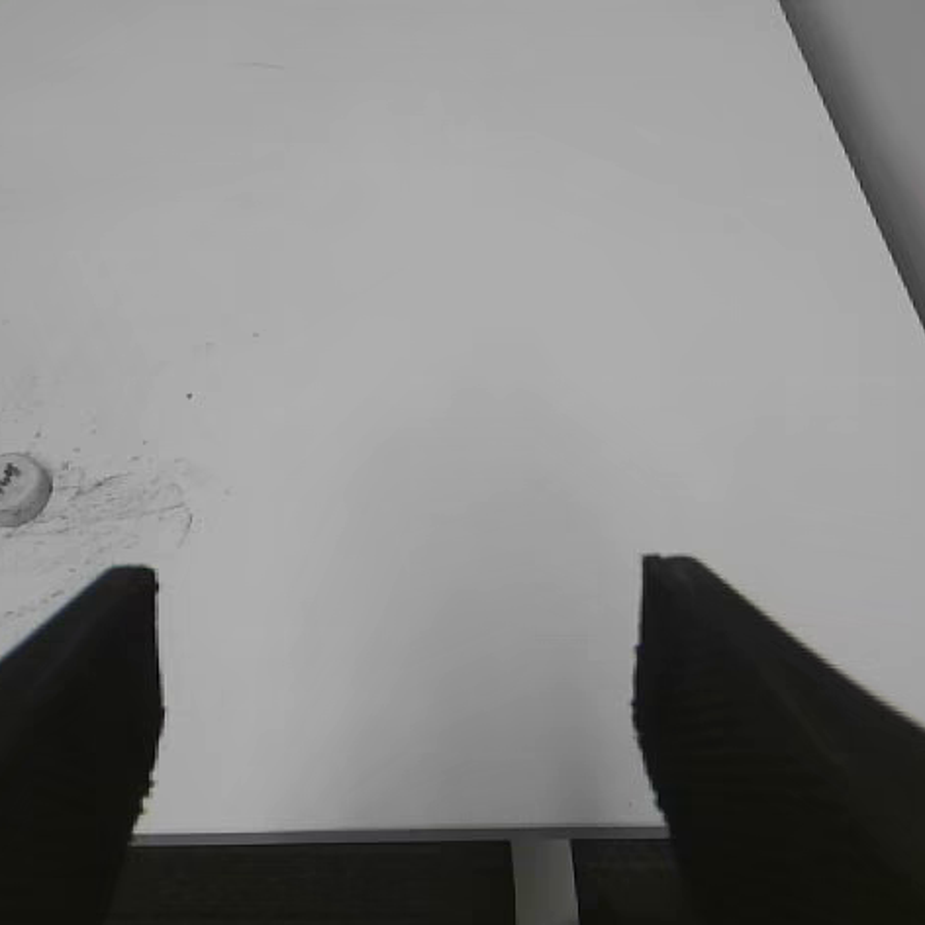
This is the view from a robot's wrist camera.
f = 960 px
measured fingertip distance to the cap @ x=10, y=486	30.6 cm.
